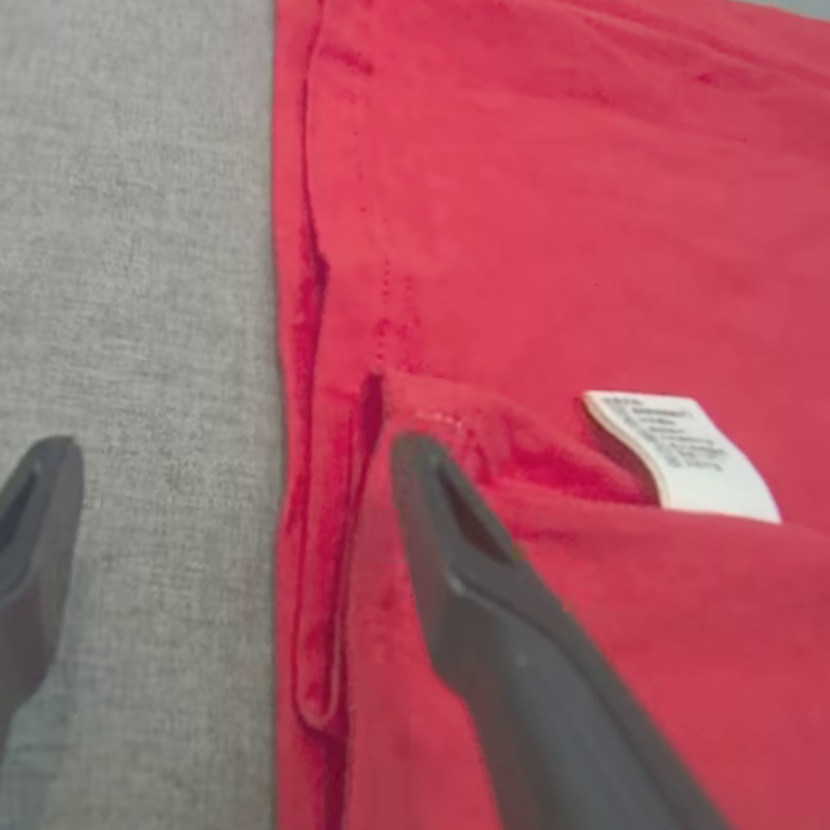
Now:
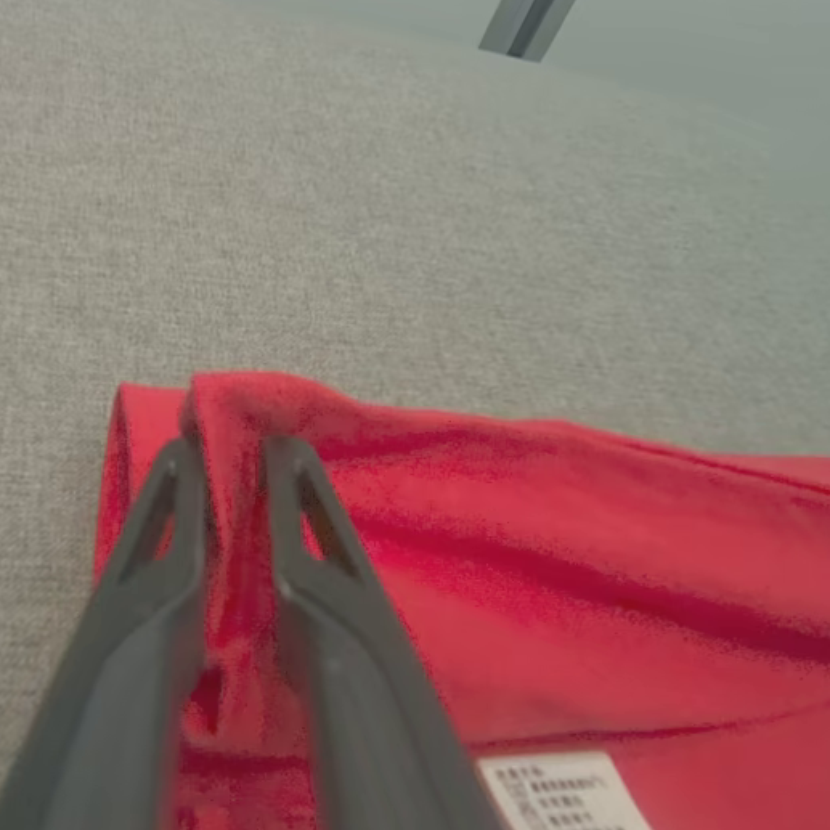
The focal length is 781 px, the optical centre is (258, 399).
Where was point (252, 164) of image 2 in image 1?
out of view
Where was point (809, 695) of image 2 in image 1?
out of view
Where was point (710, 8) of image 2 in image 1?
out of view
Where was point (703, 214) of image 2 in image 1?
out of view
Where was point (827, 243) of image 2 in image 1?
out of view
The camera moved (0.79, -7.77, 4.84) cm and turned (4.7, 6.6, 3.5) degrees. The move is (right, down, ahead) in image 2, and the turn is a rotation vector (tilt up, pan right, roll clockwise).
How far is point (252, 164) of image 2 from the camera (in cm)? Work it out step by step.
In image 1: out of view, so can't triangulate
Depth by eye ≈ 23.5 cm
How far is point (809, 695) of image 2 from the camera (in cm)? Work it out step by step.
In image 1: out of view, so can't triangulate
Depth by eye ≈ 15.4 cm
